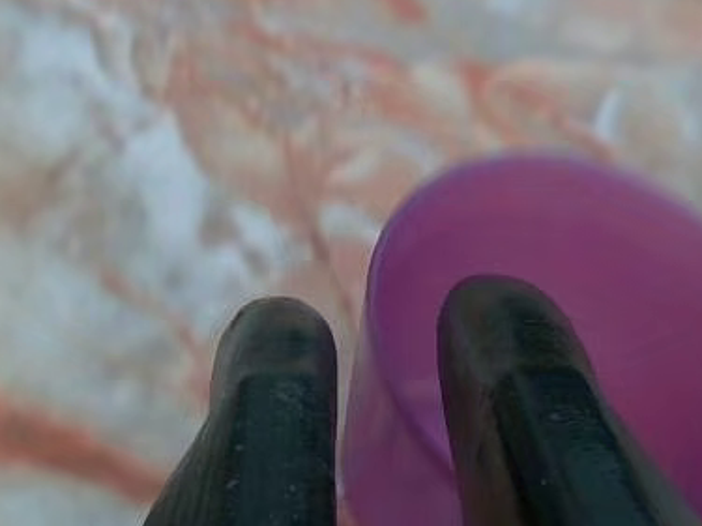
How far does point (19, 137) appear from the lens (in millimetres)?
233

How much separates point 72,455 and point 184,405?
2.9 cm

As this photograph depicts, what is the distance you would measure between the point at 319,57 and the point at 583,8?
0.128 meters

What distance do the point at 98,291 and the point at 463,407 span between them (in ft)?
0.477

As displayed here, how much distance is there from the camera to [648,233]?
0.461ft

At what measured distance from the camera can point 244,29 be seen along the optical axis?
282mm

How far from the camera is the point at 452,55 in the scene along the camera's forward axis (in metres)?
0.296

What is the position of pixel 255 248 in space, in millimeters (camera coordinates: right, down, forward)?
(-29, -4, 224)

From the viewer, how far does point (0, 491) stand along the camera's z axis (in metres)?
0.170

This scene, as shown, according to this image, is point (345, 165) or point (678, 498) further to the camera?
point (345, 165)

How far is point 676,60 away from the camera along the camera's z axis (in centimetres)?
32.3

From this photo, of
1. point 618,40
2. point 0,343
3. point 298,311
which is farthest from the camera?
point 618,40

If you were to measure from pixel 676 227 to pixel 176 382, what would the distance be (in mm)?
124

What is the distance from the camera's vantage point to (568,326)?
0.294 feet

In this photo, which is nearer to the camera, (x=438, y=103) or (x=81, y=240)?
(x=81, y=240)

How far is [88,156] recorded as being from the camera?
23.3cm

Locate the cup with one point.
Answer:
(629, 328)

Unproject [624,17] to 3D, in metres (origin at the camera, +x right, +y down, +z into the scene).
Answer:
(0.119, -0.107, 0.335)
